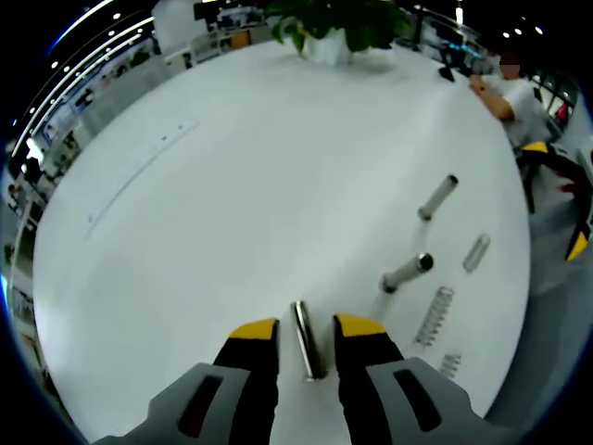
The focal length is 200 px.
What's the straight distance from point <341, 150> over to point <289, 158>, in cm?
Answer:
6.2
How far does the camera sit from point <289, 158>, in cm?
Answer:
21.2
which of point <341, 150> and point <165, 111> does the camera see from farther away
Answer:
point <165, 111>
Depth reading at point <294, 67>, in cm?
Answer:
39.1
